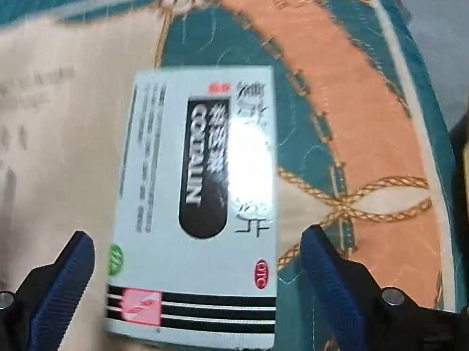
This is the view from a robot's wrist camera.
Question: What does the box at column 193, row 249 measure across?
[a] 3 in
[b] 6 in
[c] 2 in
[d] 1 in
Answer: a

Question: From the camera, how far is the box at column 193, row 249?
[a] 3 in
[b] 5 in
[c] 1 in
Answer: b

